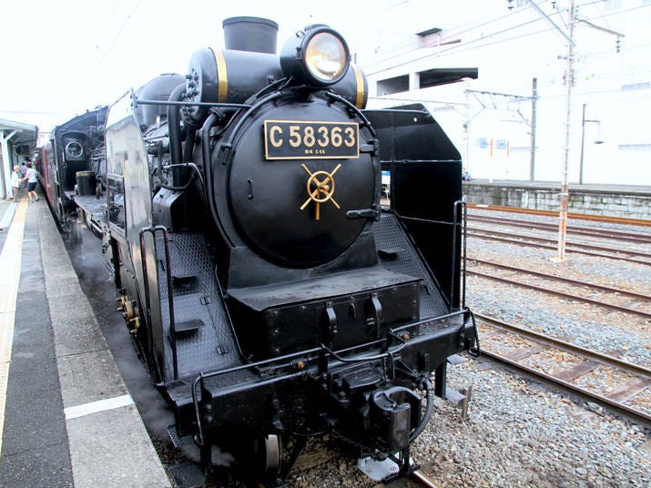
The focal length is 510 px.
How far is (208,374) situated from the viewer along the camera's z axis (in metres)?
2.55

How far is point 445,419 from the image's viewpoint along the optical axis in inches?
149

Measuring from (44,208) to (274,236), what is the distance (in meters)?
17.9

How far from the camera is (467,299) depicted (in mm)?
6889

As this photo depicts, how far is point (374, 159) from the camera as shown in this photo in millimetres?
3701

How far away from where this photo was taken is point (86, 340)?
16.7 ft

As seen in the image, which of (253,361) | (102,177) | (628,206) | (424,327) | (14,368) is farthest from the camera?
(628,206)

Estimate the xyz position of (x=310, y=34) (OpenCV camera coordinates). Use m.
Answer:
(-0.09, -1.25, 3.05)

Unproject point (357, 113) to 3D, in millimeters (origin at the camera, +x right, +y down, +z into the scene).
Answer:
(226, -928, 3617)

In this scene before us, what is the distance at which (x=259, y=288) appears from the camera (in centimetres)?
331

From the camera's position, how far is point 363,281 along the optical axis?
133 inches

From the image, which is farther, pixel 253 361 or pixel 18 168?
pixel 18 168

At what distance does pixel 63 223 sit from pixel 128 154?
7.98 meters

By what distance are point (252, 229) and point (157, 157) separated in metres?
1.29

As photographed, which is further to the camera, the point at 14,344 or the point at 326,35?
the point at 14,344

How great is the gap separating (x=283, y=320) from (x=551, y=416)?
7.80 feet

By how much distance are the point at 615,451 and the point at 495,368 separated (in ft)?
4.50

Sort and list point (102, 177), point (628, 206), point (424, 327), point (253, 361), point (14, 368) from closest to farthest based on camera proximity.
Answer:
point (253, 361)
point (424, 327)
point (14, 368)
point (102, 177)
point (628, 206)

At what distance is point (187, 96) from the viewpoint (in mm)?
3511

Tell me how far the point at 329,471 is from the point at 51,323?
3966 millimetres

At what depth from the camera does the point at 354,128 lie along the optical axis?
138 inches

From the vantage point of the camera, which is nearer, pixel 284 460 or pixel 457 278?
pixel 284 460

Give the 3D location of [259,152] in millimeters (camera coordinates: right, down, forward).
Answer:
(-415, -571, 3178)
